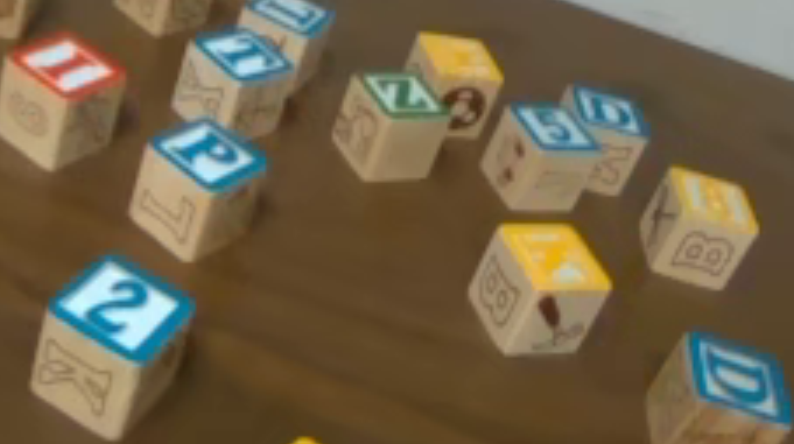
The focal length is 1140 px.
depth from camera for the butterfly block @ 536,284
35.3 centimeters
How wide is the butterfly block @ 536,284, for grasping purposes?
4.5 centimeters
